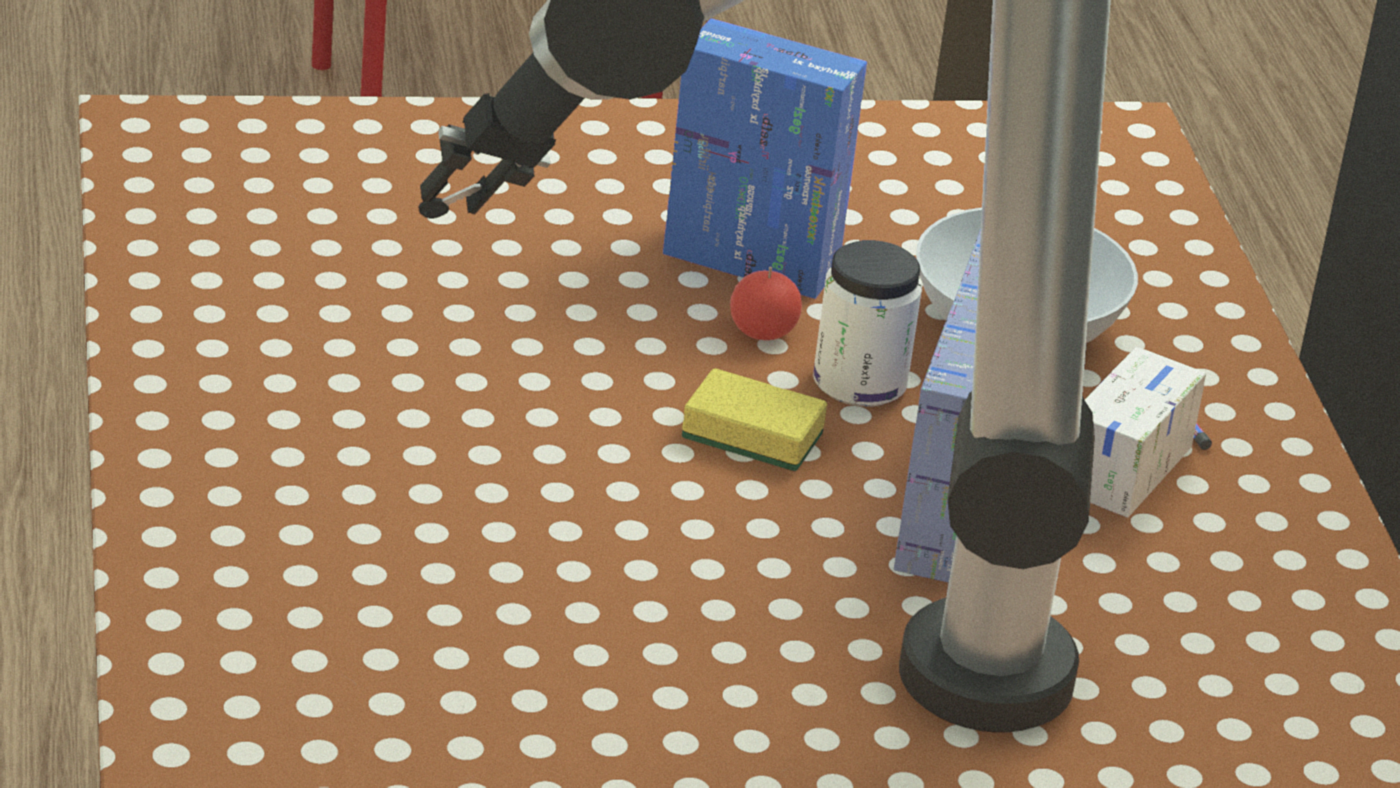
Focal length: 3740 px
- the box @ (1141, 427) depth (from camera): 9.9 ft
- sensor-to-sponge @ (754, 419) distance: 10.0 ft
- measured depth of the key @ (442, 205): 8.8 ft
